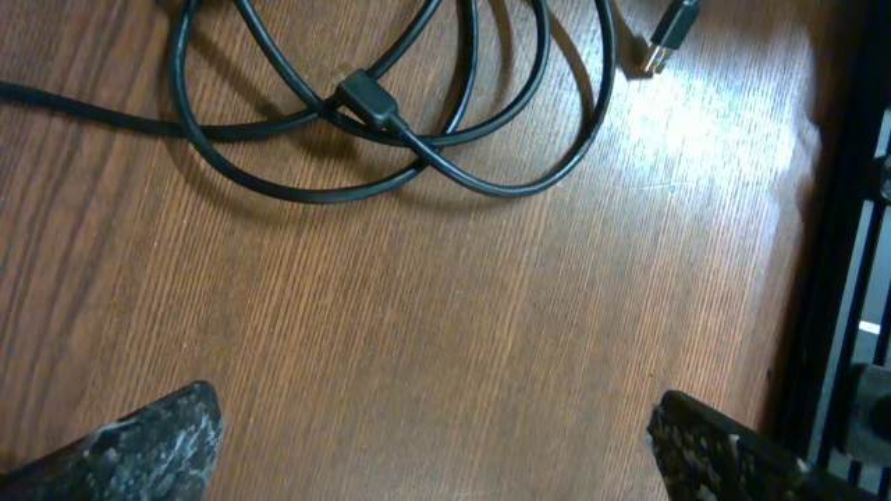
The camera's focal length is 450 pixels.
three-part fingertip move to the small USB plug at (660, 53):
11 cm to the right, 6 cm up and 17 cm forward.
